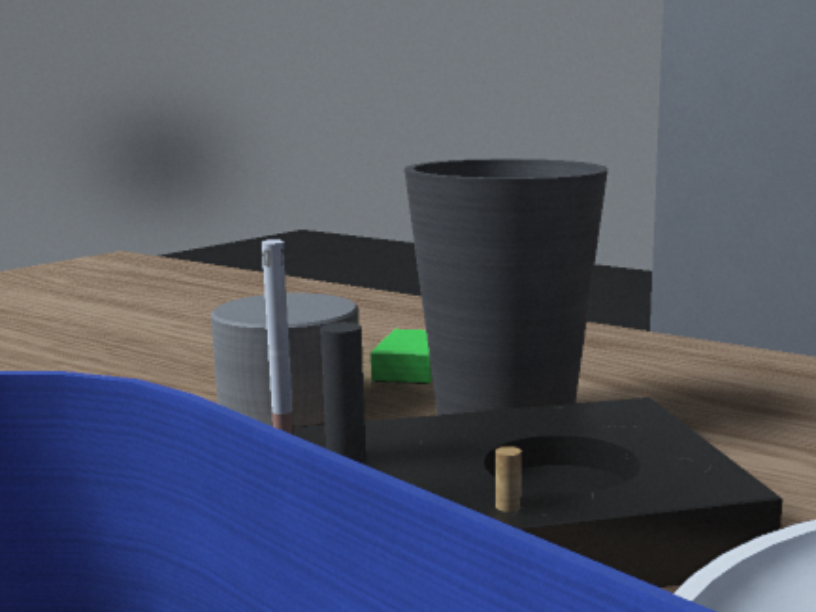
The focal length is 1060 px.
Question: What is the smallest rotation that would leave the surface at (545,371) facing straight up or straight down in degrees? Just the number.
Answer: 83

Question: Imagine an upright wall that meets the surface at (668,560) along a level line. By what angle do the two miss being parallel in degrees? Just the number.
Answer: 0

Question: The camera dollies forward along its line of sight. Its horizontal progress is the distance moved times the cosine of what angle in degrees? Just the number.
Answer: 13

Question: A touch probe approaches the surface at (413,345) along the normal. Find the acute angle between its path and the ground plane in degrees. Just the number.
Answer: 88

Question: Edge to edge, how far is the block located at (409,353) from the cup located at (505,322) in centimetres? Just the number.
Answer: 3.3

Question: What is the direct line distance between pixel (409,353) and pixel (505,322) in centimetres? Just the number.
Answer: 9.4

